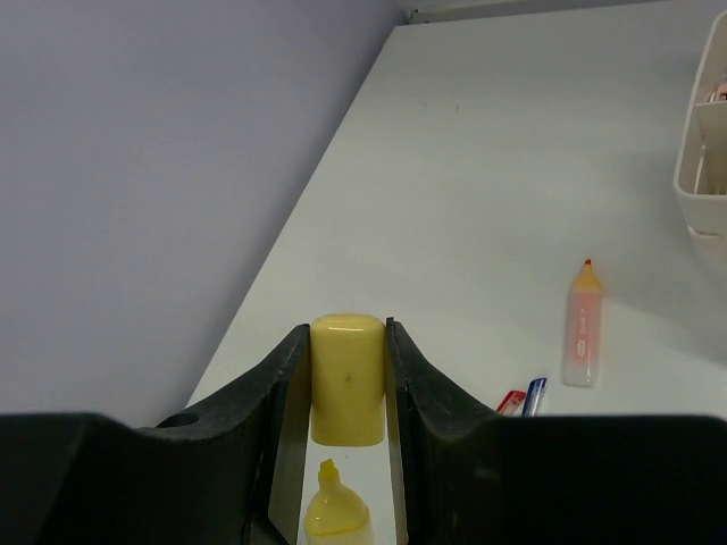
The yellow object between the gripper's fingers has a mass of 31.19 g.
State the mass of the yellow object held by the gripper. The yellow object held by the gripper has a mass of 31.19 g.
Pixel (242, 270) is how far from the camera? 62.9 centimeters.
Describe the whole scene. A dark gripper holds a yellow object above a plain white surface, with a grey area to the left. A bottle with a yellow pointed top is below it, and a pinkish tube with an orange top and red tip lies to the right. Two small red and blue items are partly hidden behind the gripper, and part of a pale divided container shows at the right edge.
For pixel (508, 336) and the yellow cap at (347, 378), whose distance to the camera is larger? Pixel (508, 336).
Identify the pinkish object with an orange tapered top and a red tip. It looks like a small tube or bottle with a pointed nozzle, perhaps for glue or paint.
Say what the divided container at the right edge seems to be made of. Probably plastic or painted metal.
